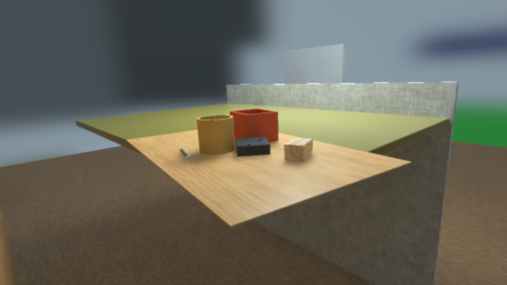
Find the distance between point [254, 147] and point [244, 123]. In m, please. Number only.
0.124

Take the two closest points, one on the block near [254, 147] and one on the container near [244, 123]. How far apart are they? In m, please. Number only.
0.013

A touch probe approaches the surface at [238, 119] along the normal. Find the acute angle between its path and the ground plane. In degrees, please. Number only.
0

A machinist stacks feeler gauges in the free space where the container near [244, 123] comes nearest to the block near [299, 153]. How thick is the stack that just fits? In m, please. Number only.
0.123

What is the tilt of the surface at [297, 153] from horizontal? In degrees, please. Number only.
90

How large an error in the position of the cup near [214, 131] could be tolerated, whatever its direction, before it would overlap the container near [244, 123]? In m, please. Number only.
0.041

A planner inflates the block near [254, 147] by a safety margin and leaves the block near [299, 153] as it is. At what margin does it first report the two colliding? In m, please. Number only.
0.046

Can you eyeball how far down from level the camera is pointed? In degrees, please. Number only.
13

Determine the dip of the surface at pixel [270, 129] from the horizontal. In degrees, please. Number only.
90

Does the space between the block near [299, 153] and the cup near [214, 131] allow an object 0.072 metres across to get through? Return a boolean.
true

